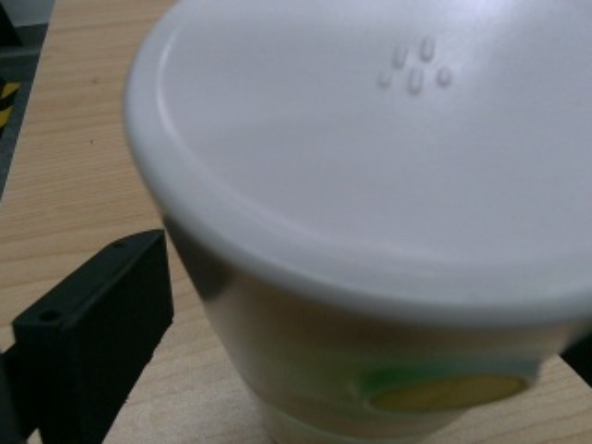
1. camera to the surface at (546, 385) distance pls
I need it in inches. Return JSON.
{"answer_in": 5.4}
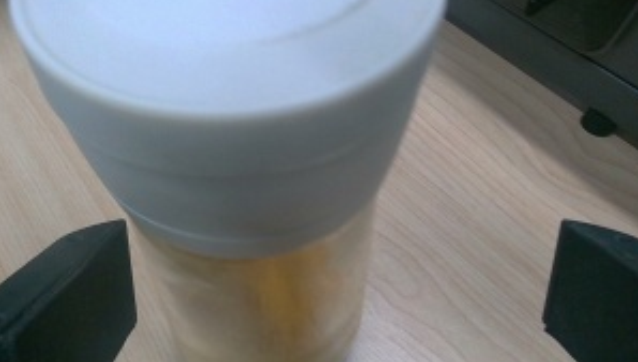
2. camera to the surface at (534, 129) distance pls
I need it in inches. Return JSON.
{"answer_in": 8.5}
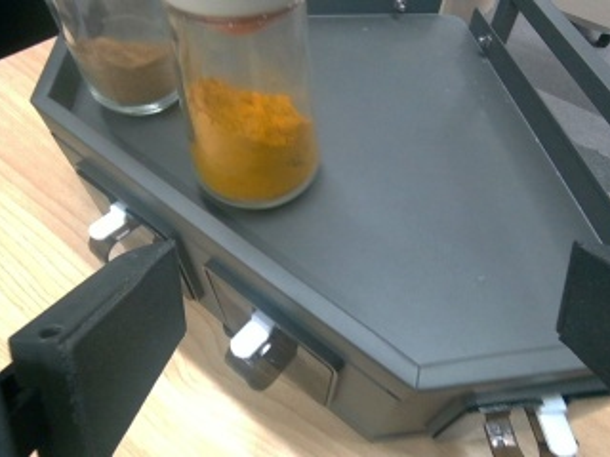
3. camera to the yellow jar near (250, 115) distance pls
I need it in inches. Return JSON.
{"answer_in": 6.2}
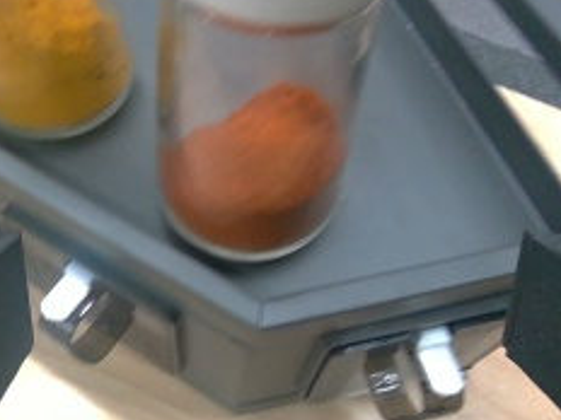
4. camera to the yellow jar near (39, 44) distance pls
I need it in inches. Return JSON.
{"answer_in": 6.2}
